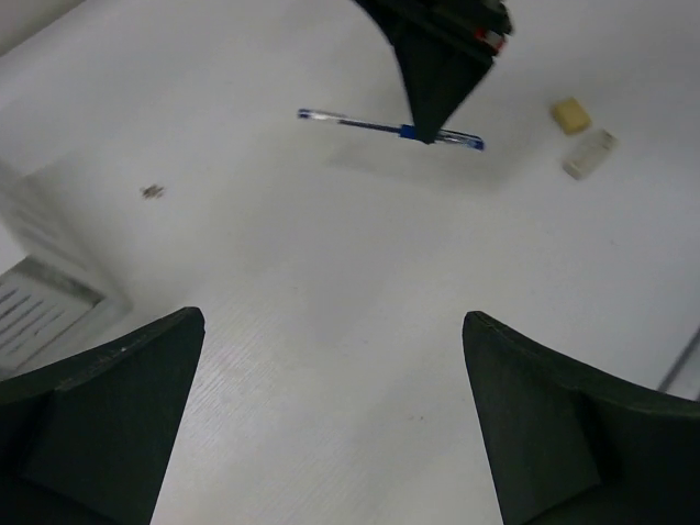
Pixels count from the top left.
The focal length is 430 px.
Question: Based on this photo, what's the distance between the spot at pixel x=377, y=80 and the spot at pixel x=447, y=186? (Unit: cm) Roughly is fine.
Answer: 14 cm

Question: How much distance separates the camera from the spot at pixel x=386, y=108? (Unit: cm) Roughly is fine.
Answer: 43 cm

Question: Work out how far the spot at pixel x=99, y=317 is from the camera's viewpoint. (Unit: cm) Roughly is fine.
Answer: 36 cm

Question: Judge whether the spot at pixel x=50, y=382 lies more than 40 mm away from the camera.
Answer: Yes

